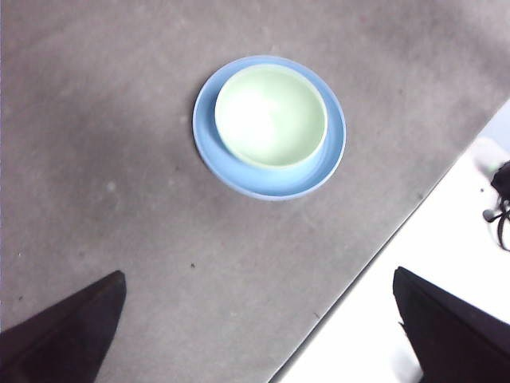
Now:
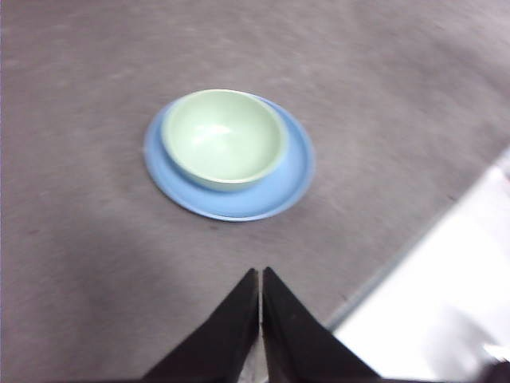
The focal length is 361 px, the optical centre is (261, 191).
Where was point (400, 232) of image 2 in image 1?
[368, 242]
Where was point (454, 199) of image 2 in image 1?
[422, 197]
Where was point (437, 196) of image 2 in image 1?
[405, 197]
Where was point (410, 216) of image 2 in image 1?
[379, 223]
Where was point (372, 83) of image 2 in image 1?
[347, 60]
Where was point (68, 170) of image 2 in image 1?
[39, 220]
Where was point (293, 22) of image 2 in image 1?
out of view
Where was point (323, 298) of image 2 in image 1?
[298, 320]
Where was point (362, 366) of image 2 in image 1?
on the gripper
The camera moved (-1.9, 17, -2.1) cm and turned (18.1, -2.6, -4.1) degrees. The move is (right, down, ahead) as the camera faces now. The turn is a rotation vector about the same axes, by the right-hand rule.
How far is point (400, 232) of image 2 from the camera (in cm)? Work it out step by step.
In image 1: (368, 242)
Lens distortion: small
Corrected for the turn = (368, 242) rotated by (-18.1, 2.6, 4.1) degrees = (390, 380)
Disparity in y = 380 - 232 = 148 px
Pixels from centre = 380 - 191 = 189 px
Depth = (focal length * move down - pixels from centre * move ahead) / disparity = (361 * 17 - 189 * (-2.1)) / 148 = (6137 - (-396.9)) / 148 = 6533.9 / 148 = 44.1 cm
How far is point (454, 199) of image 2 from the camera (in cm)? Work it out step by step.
In image 1: (422, 197)
Lens distortion: small
Corrected for the turn = (422, 197) rotated by (-18.1, 2.6, 4.1) degrees = (448, 331)
Disparity in y = 331 - 199 = 132 px
Pixels from centre = 331 - 191 = 140 px
Depth = (focal length * move down - pixels from centre * move ahead) / disparity = (361 * 17 - 140 * (-2.1)) / 132 = (6137 - (-294)) / 132 = 6431 / 132 = 48.7 cm
